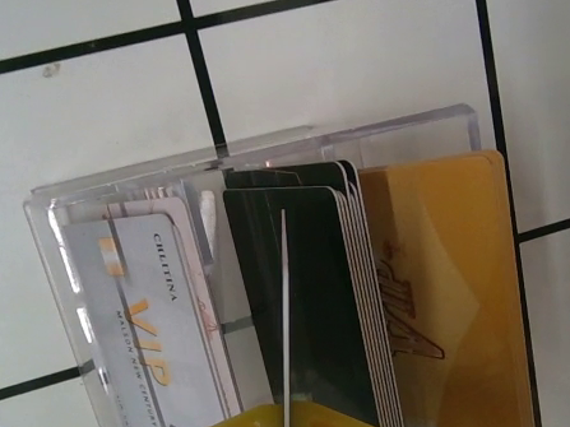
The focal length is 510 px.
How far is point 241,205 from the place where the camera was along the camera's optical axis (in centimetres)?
12.4

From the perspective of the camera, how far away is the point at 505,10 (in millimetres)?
181

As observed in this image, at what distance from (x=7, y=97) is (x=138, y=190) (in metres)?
0.06

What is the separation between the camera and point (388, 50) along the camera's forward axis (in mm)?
174

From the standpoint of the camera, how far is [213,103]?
16.5cm

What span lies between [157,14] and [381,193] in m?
0.09

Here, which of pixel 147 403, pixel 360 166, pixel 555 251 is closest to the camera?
pixel 147 403

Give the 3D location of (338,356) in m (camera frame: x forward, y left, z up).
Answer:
(0.119, -0.013, -0.034)

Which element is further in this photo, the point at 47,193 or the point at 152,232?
the point at 47,193

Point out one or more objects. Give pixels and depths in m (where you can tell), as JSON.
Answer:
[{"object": "black cards", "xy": [320, 319], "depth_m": 0.120}, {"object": "gold card", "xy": [441, 293], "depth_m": 0.124}, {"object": "thin card", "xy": [285, 306]}, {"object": "pale VIP card", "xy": [154, 319], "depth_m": 0.134}]

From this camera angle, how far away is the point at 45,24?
0.15 metres

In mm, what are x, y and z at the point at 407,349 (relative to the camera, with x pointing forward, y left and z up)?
(132, -33, -36)

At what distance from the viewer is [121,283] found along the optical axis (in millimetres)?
138

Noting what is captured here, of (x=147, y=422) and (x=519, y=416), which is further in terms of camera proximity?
(x=147, y=422)

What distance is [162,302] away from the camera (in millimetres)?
130

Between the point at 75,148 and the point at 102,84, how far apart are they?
2.2 centimetres

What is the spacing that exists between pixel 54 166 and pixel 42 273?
0.04 meters

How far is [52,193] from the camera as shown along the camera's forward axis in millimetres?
157
